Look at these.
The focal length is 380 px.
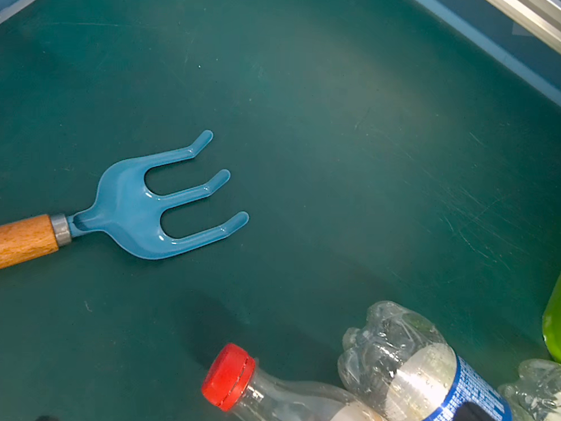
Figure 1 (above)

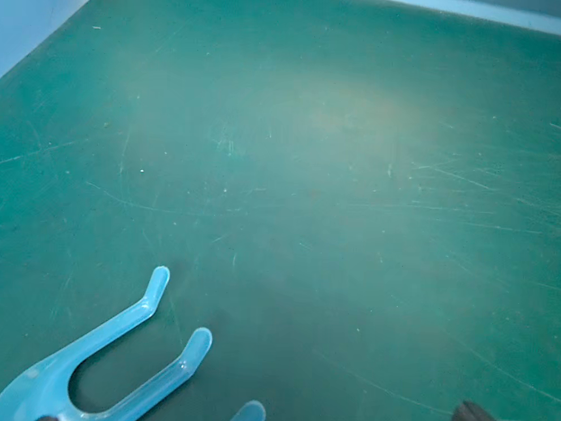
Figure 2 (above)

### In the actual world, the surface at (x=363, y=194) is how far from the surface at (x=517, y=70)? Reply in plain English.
Measured in 3D, the distance from the surface at (x=363, y=194) to the surface at (x=517, y=70) is 18.9 centimeters.

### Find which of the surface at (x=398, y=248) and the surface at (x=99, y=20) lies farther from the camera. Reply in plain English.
Of the pair the surface at (x=398, y=248) and the surface at (x=99, y=20), the one farther out is the surface at (x=99, y=20).

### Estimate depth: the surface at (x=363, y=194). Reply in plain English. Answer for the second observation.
The range from the camera to the surface at (x=363, y=194) is 21.9 centimeters.

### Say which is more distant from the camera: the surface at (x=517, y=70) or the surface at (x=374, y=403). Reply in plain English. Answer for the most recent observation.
Between the surface at (x=517, y=70) and the surface at (x=374, y=403), the greater distance from the camera belongs to the surface at (x=517, y=70).

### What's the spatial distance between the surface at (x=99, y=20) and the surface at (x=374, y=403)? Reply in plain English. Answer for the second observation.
In the real scene, the surface at (x=99, y=20) and the surface at (x=374, y=403) are separated by 30.7 centimeters, point to point.

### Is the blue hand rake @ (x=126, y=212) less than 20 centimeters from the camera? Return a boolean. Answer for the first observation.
False

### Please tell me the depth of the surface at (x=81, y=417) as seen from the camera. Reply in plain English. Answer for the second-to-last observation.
The range from the camera to the surface at (x=81, y=417) is 20.0 centimeters.

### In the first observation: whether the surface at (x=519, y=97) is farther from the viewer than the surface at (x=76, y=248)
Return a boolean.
True

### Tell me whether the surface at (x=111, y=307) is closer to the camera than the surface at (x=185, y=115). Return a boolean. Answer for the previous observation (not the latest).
True

